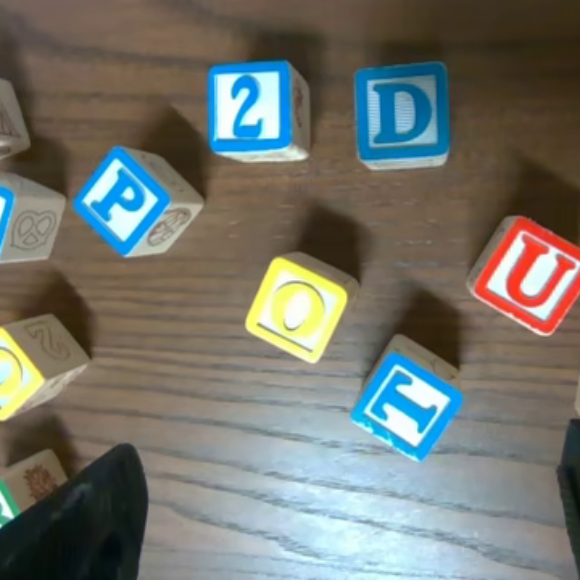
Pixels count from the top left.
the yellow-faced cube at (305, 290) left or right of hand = Left
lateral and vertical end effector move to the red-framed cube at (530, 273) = Right by 6.2 cm; up by 0.5 cm
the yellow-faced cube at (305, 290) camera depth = 18.3 cm
